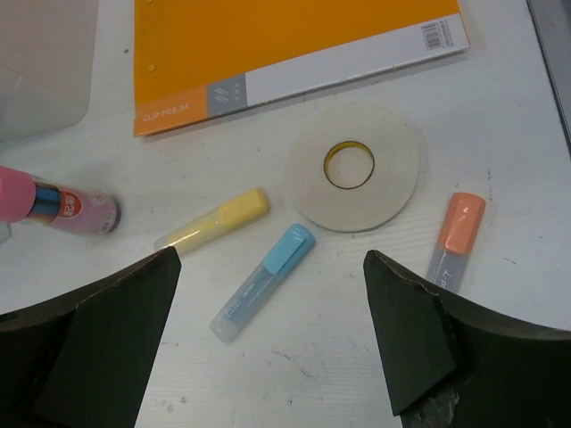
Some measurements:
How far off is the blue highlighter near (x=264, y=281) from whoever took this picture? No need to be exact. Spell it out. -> two hundred ninety-one millimetres
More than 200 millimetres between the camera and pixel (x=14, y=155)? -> yes
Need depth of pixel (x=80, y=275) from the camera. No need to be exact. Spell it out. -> three hundred sixty-seven millimetres
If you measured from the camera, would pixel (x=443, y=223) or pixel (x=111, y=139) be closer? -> pixel (x=443, y=223)
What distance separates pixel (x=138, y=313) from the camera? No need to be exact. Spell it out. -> one hundred ten millimetres
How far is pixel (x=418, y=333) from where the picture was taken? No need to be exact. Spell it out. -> ninety-two millimetres
